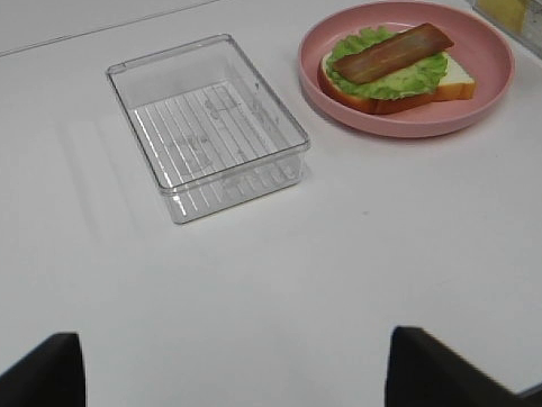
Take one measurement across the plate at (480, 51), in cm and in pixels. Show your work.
True span ≈ 20.3 cm
Opposite edges: (299, 69), (513, 69)
Span in pixels = 513 - 299 = 214 px
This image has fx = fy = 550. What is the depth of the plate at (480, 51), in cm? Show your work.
Depth = focal length × true span / span in pixels = 550 × 20.3 / 214 = 52.2 cm
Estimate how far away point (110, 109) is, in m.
0.58
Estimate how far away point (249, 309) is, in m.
0.41
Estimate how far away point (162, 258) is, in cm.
45.2
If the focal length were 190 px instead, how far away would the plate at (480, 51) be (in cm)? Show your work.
Depth = focal length × true span / span in pixels = 190 × 20.3 / 214 = 18.0 cm
